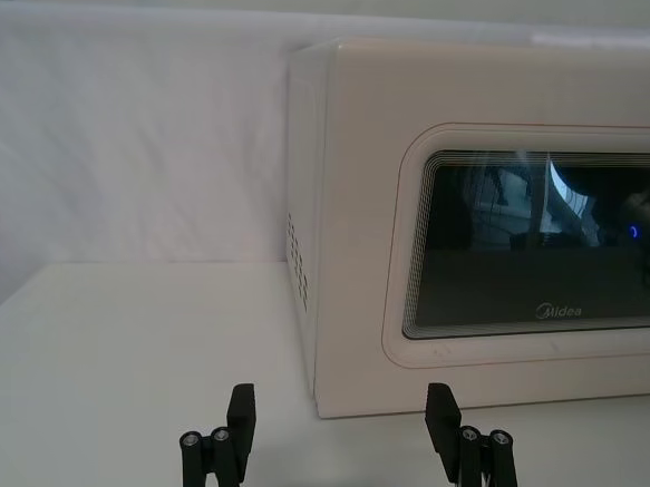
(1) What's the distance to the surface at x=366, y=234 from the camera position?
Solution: 0.253 m
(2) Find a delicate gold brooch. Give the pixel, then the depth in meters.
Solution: I can't see the delicate gold brooch here.
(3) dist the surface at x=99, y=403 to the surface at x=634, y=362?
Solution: 0.399 m
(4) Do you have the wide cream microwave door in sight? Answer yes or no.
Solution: Yes
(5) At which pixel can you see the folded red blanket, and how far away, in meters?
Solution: I can't answer that: there isn't a folded red blanket in the photo.
